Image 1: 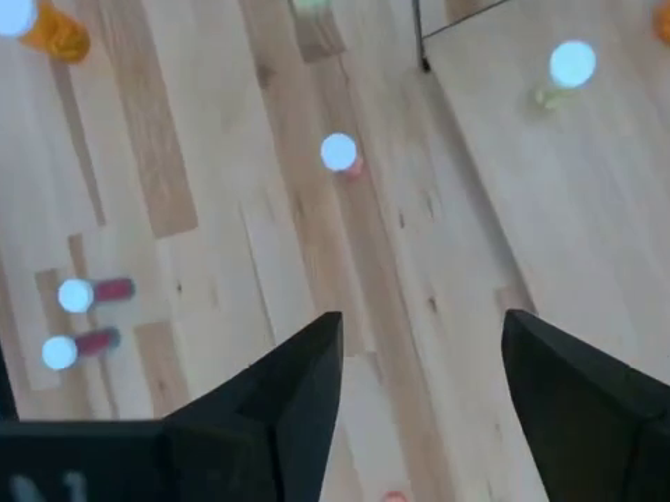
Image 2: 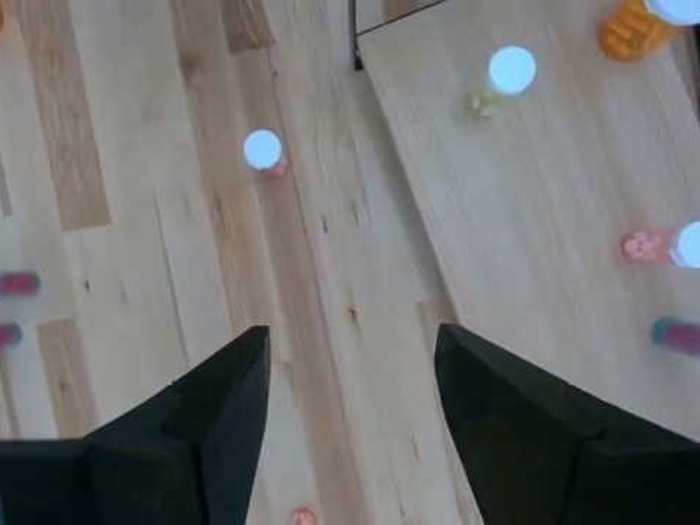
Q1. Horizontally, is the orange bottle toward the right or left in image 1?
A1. left

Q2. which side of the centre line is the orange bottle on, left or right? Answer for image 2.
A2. right

